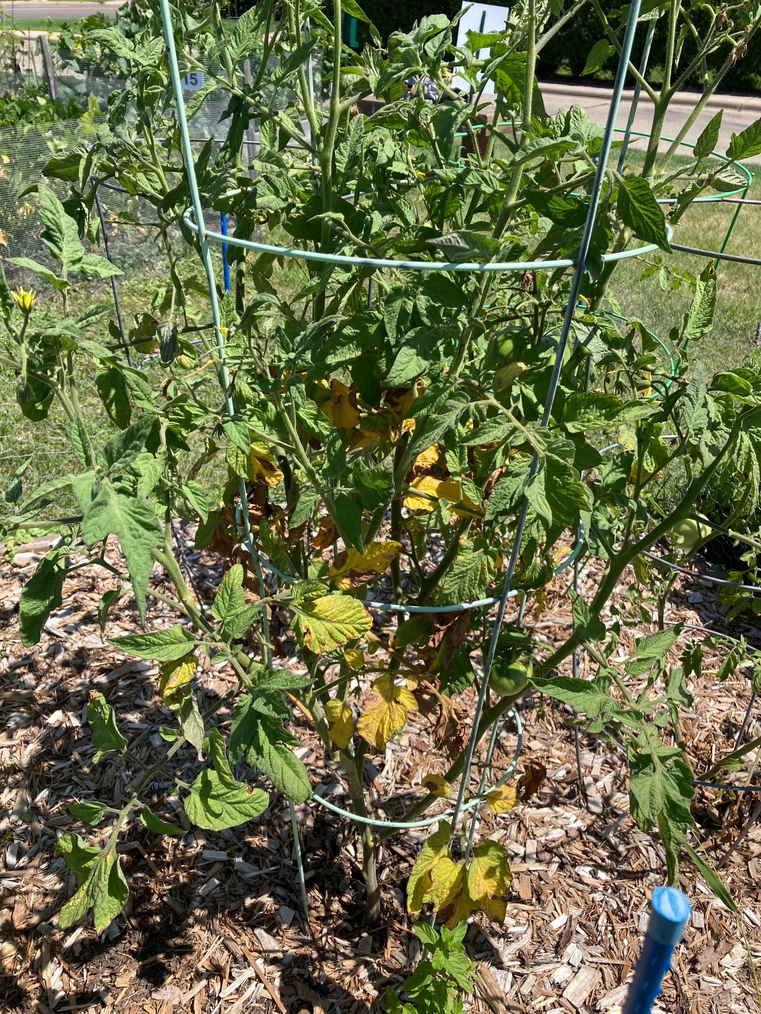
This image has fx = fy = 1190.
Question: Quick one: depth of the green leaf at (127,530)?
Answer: 32.6in.

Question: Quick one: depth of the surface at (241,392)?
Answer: 39.9in.

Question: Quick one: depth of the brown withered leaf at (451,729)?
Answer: 47.2in.

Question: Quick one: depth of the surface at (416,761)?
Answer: 60.9in.

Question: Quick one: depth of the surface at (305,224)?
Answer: 40.6in.

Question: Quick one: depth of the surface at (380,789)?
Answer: 59.2in.

